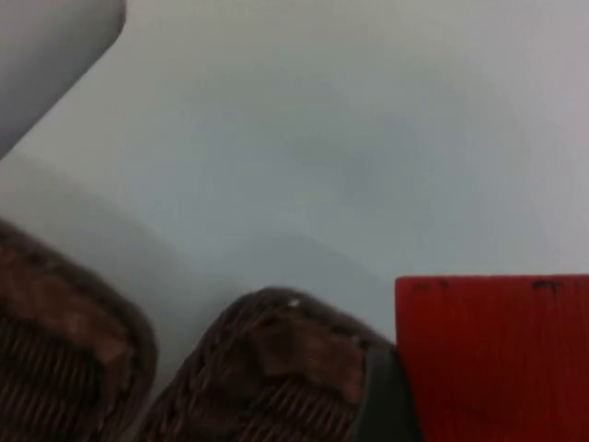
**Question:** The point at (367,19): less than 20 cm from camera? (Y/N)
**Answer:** N

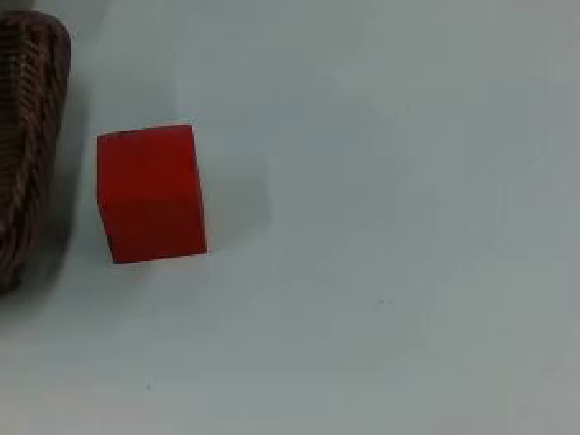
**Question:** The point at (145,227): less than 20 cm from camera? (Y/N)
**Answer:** N

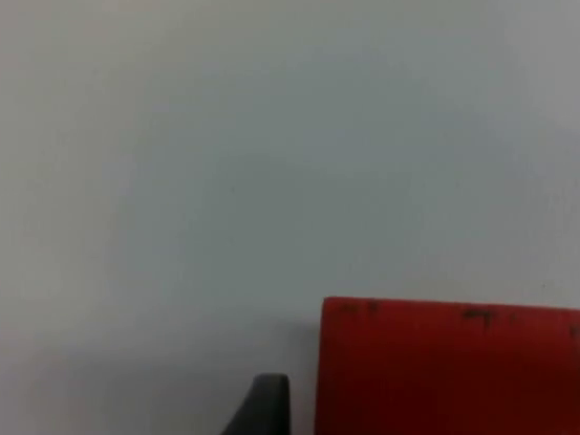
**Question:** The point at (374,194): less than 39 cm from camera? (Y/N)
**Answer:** Y

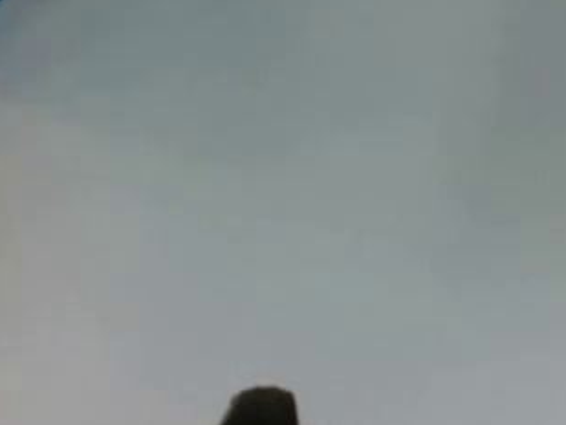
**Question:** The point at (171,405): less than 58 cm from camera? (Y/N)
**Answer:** Y

